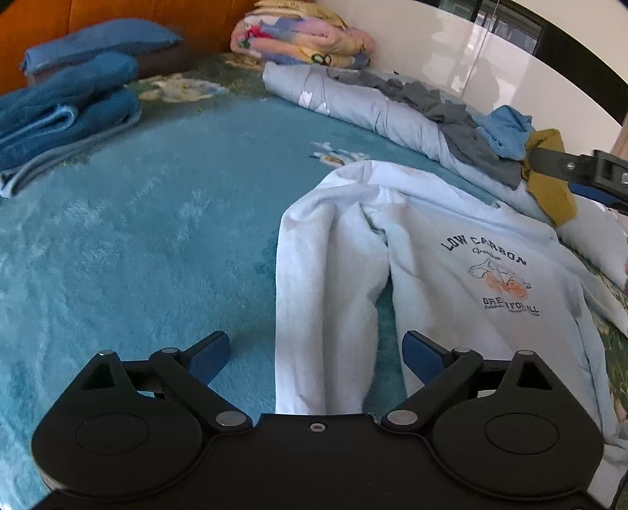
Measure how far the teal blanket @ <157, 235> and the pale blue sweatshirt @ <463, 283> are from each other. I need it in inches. ~10.4 inches
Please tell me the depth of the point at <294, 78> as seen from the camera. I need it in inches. ~19.7 inches
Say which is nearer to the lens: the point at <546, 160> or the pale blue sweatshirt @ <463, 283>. The pale blue sweatshirt @ <463, 283>
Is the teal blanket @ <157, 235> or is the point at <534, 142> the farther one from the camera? The point at <534, 142>
